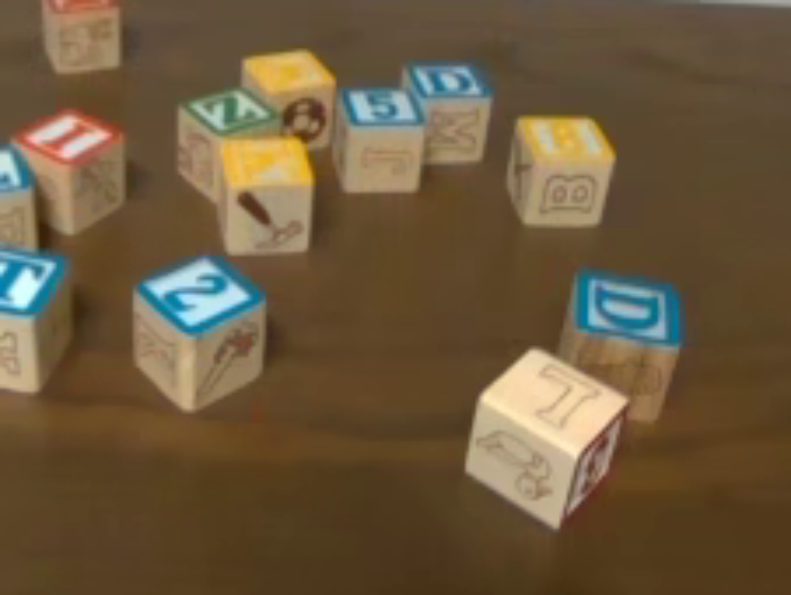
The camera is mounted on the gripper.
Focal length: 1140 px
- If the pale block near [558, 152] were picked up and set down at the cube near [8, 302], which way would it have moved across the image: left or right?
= left
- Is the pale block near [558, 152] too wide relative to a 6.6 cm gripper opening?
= No
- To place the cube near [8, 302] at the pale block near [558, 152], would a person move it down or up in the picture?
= up
